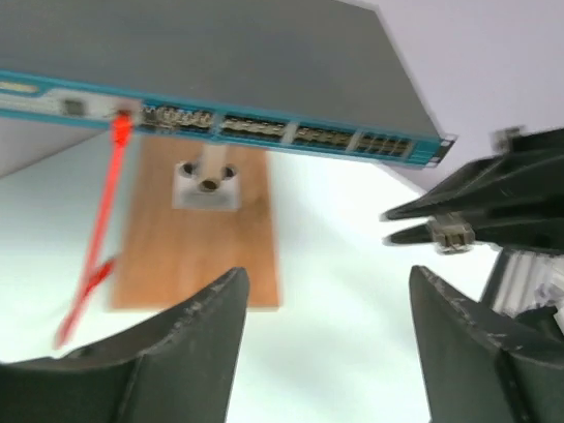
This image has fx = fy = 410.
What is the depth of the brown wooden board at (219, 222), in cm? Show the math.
Actual size ≈ 21.7 cm
Edge pixels: (126, 222), (271, 222)
Size in the image = 271 − 126 = 145 px
Distance from the camera = focal length × actual size ÷ size in the image = 410 × 21.7 ÷ 145 = 61.4 cm
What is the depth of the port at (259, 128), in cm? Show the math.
Actual size ≈ 5.8 cm
Edge pixels: (221, 124), (284, 132)
Size in the image = √((284 − 221)² + (132 − 124)²) = 64 px
Distance from the camera = focal length × actual size ÷ size in the image = 410 × 5.8 ÷ 64 = 37.2 cm
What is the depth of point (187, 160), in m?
0.694
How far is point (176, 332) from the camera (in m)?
0.087
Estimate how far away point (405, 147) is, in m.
0.433
